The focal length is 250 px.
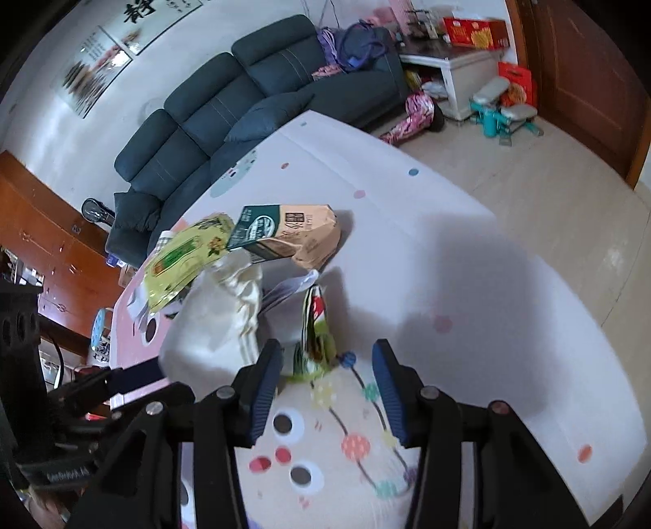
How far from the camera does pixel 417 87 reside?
1.152m

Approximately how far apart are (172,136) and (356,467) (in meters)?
1.893

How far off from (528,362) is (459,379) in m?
0.049

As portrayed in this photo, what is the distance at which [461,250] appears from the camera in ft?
0.540

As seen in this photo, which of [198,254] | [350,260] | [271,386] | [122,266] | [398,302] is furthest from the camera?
[122,266]

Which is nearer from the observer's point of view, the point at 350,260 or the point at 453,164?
the point at 350,260

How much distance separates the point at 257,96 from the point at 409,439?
1782mm

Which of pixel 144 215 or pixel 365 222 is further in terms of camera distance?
pixel 144 215

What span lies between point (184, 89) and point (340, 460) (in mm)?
1895

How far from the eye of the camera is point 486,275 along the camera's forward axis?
0.148m

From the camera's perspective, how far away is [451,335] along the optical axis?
0.144 m

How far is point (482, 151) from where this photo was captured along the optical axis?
94.2 cm

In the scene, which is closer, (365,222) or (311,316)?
(311,316)

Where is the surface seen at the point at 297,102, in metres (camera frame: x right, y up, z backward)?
(-0.141, 0.868, -0.984)

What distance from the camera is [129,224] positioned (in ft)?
3.763

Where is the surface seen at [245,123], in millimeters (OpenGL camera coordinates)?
(-397, 768, -999)

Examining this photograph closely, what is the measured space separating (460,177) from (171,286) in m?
1.155

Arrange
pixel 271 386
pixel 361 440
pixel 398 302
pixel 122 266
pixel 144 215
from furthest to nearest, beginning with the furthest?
1. pixel 122 266
2. pixel 144 215
3. pixel 398 302
4. pixel 361 440
5. pixel 271 386

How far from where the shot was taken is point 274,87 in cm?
122.3

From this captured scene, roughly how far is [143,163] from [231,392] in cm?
191.1

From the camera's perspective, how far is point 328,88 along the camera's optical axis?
1.029m

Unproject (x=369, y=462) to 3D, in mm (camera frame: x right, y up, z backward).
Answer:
(28, -119, -129)

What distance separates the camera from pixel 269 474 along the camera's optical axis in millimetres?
150
